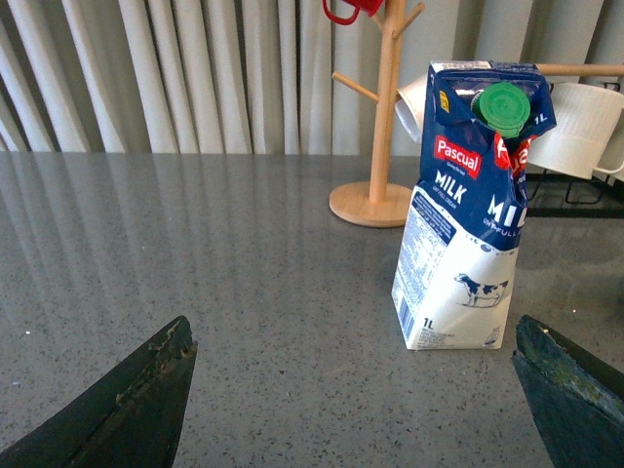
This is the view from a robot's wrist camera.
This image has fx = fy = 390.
Quick check: width of the green screw cap @ [501, 106] in millimetres?
Answer: ~31 millimeters.
Could you estimate how far the green screw cap @ [501, 106] is from the camera in millimetres?
Answer: ~223 millimeters.
The small white cup @ [588, 111] or the carton @ [453, 278], which one's closer?
Answer: The carton.
